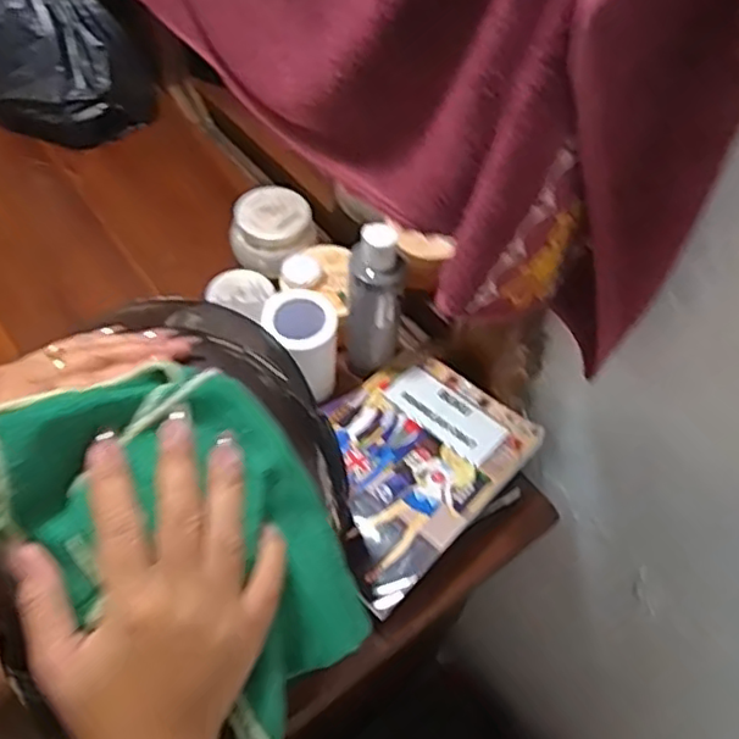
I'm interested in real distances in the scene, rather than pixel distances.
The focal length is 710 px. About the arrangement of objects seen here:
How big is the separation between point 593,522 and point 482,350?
205 mm

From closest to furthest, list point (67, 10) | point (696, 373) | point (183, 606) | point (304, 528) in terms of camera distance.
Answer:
point (183, 606), point (304, 528), point (696, 373), point (67, 10)

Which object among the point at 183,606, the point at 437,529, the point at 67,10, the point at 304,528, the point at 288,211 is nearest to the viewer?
the point at 183,606

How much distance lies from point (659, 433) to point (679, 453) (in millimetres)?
23

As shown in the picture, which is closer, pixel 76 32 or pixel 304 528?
pixel 304 528

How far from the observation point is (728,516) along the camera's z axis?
0.946 metres

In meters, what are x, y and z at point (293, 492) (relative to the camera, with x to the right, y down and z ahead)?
(-0.042, 0.067, 0.388)

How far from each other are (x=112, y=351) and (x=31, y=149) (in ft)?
1.912

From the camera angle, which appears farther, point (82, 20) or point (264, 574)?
point (82, 20)

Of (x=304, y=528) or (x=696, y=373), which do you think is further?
(x=696, y=373)

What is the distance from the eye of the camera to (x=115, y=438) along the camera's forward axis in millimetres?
365

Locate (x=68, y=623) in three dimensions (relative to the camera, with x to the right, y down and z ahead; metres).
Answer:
(-0.145, 0.122, 0.341)

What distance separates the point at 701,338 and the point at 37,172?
2.463 ft

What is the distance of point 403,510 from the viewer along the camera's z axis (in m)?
0.582

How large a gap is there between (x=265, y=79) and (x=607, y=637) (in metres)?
0.814

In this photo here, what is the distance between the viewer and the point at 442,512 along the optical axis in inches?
22.88

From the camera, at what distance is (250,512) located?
36.6 cm

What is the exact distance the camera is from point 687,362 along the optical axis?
1.667 ft

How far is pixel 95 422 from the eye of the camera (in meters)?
0.354

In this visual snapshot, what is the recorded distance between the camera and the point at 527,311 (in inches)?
22.59

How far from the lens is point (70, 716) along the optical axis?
326 mm

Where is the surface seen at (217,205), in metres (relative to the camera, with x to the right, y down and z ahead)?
(-0.175, -0.189, 0.817)

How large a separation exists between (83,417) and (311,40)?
1.244 ft
